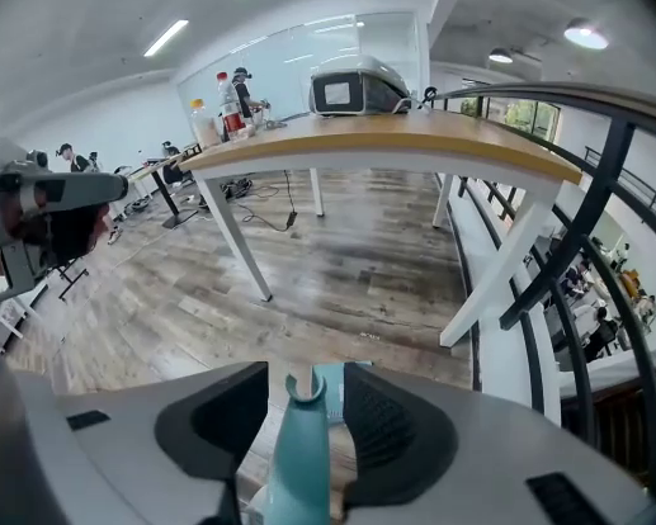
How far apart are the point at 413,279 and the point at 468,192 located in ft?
3.128

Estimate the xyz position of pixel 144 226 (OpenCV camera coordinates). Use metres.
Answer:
(-2.757, -0.579, 2.137)

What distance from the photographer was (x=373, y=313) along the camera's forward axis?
2.981ft

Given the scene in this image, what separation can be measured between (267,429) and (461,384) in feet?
2.583

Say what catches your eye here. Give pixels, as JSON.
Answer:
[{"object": "teal handle", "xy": [300, 486]}]

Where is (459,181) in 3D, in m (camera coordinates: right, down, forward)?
(1.415, -0.855, 1.787)

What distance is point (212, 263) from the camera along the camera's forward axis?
1.306m

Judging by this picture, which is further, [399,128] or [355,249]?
[355,249]

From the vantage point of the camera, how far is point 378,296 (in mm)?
981

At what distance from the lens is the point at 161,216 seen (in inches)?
89.49

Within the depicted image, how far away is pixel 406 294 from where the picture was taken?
97.1cm

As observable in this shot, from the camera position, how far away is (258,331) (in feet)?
2.889

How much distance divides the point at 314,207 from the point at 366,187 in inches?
26.09

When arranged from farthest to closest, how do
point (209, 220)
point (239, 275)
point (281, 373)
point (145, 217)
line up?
point (145, 217)
point (209, 220)
point (239, 275)
point (281, 373)

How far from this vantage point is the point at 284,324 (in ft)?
2.970

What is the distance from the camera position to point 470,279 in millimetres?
923

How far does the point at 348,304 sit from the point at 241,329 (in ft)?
1.848

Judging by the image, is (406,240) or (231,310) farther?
(406,240)
